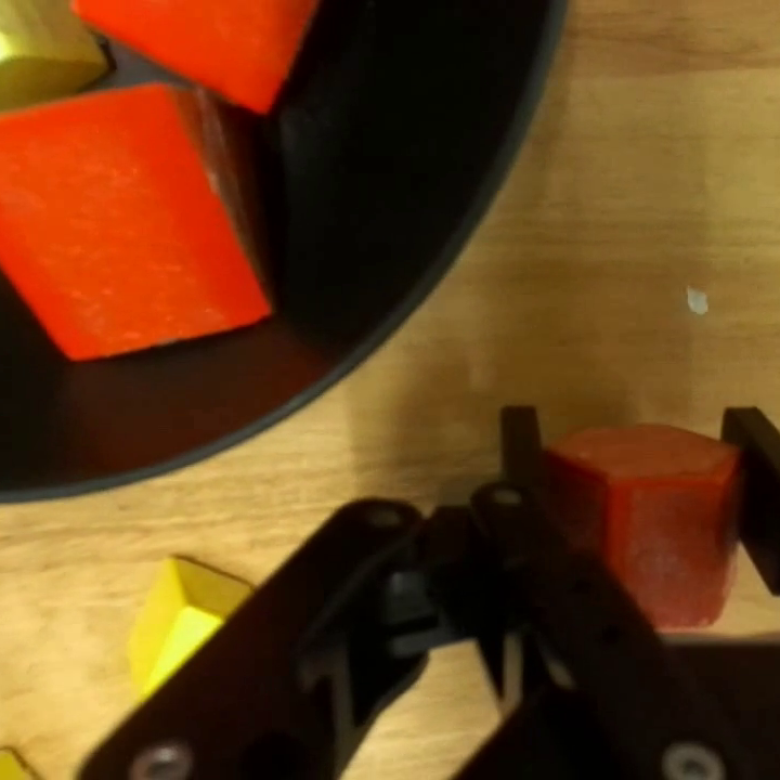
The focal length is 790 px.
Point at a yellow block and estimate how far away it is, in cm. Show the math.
Pixel: (196, 597)
Endpoints: (130, 659), (215, 571)
Span in the image = sqrt((215 - 130)^2 + (659 - 571)^2) = 122 px
Real span ≈ 2.8 cm
Distance = focal length * real span / span in the image = 790 * 2.8 / 122 = 18.1 cm
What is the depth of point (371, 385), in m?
0.179
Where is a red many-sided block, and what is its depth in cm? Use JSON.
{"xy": [224, 41], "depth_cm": 13.1}
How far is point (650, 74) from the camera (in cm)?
16.5
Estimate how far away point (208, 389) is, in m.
0.129
